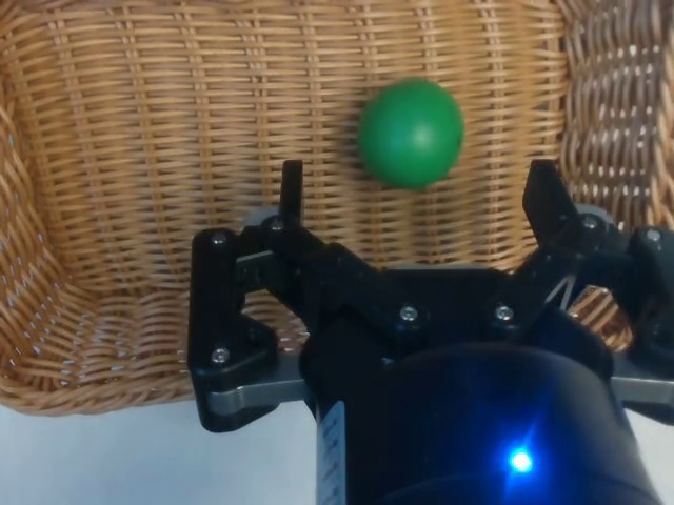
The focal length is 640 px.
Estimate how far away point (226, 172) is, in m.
0.291
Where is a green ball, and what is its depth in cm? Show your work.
Position in the image: (411, 132)
Edges: (400, 187), (421, 79)
Size in the image = √((421 - 400)² + (187 - 79)²) = 110 px
Real size ≈ 4.4 cm
Distance from the camera = focal length × real size / size in the image = 640 × 4.4 / 110 = 25.6 cm
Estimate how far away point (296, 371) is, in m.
0.148
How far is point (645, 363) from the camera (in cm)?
14.8
